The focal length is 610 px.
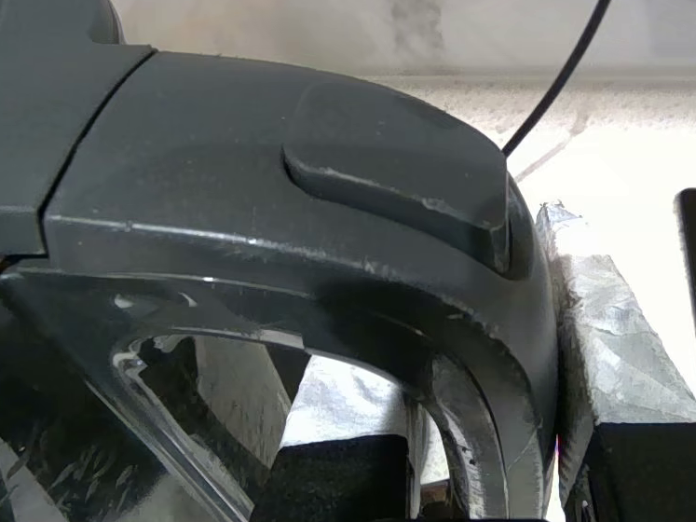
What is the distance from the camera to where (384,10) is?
390 mm

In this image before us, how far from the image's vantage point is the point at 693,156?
16.67 inches

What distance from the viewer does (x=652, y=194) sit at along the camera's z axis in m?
0.414

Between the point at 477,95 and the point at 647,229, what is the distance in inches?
6.15

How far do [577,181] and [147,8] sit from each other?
32.2 cm

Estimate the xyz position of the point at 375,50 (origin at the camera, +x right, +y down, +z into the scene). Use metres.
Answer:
(0.021, -0.146, 0.418)

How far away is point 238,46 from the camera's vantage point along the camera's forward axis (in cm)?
43.2

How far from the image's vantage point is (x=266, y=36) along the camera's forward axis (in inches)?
16.60

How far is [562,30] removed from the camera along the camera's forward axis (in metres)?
0.380

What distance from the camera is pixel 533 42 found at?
392 millimetres

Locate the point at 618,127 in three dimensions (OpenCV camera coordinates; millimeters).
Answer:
(204, -101, 431)

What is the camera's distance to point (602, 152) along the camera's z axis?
44.1 cm

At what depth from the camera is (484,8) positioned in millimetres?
377

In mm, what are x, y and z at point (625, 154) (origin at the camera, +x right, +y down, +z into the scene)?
(212, -82, 436)
